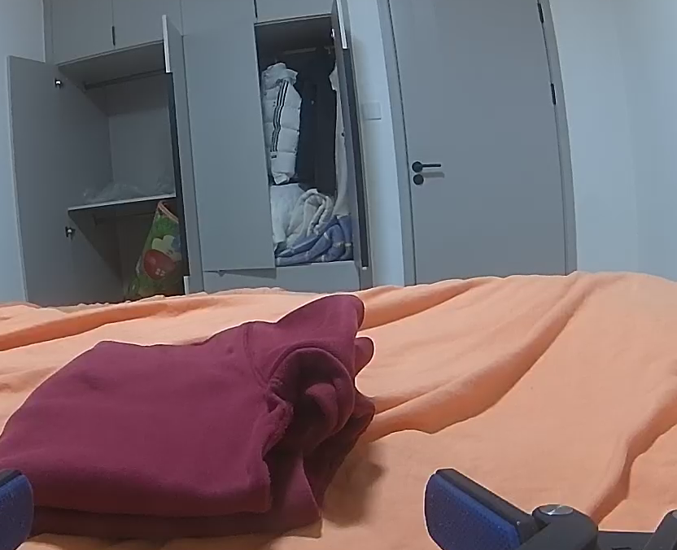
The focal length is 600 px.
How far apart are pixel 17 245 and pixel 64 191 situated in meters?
0.540

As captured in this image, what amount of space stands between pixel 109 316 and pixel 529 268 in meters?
2.475

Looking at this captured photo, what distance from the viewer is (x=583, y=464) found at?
331 mm

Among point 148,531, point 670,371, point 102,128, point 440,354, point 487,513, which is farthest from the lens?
point 102,128

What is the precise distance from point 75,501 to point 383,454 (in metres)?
0.186

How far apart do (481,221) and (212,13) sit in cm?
174.6

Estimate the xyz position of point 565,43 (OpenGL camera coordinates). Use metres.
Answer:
(1.196, 1.182, -2.848)

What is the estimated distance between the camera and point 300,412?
12.19 inches

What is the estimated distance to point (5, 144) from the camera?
274.2cm

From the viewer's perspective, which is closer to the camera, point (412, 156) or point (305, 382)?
point (305, 382)

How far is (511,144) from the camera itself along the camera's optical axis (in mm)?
2945

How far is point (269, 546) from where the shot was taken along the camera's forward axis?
266 millimetres

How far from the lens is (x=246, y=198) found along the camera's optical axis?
10.051 ft

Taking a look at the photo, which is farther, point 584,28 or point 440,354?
point 584,28

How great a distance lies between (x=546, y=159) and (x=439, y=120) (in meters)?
0.567

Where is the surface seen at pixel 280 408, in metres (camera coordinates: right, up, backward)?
(-0.028, -0.066, -0.299)

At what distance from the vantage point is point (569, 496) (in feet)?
0.973

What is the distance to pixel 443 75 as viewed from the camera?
2946 millimetres

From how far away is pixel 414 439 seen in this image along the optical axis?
382 millimetres

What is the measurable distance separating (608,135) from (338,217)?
146.6 centimetres

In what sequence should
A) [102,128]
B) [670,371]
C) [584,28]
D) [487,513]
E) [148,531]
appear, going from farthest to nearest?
[102,128], [584,28], [670,371], [148,531], [487,513]

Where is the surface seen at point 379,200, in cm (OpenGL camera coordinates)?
(20.8, 36.7, -303.3)
